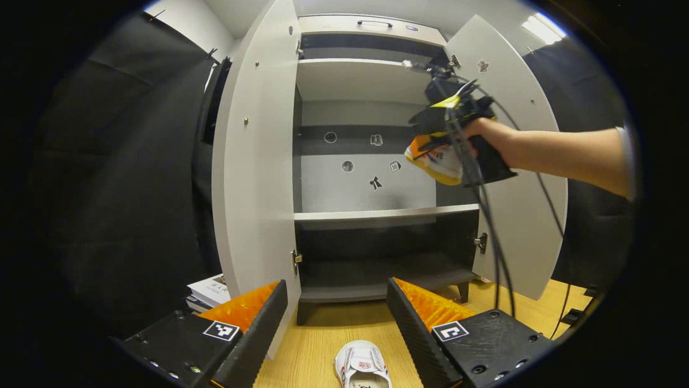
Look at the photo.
Q: the depth at the spot at (422, 198)? In cm, please.
A: approx. 69 centimeters
Q: If I drew a straight line from the shoe cabinet at (358, 174) to the spot at (398, 87), how long would it be? In cm, please.
A: approx. 36 centimeters
Q: Find the depth of the shoe cabinet at (358, 174). In cm, please.
A: approx. 67 centimeters
Q: Compute the depth of the spot at (270, 194) in camera coordinates. In cm, please.
A: approx. 26 centimeters
Q: Distance from camera: which is greater, the spot at (259, 115) or the spot at (398, 87)?
A: the spot at (398, 87)
Q: how far is the spot at (447, 305) from the spot at (270, 194) in real life
In cm, please.
A: approx. 25 centimeters
